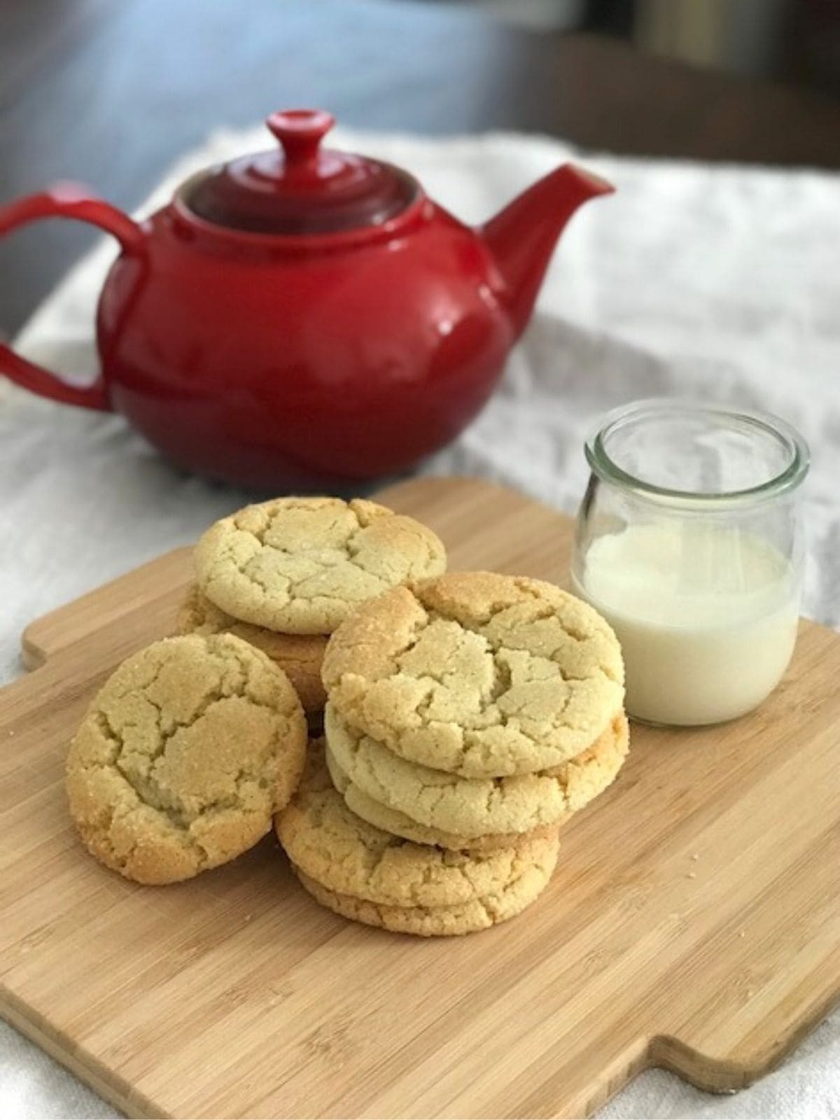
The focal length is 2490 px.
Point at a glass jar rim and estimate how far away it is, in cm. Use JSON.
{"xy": [688, 495], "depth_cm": 78.8}
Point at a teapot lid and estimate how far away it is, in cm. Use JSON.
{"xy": [299, 185], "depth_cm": 90.8}
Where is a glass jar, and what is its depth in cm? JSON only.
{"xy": [694, 554], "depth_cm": 81.6}
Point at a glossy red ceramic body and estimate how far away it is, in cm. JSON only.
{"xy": [302, 345], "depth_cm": 90.7}
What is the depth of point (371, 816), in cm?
72.5
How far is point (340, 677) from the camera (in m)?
0.722
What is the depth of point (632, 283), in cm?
112.9
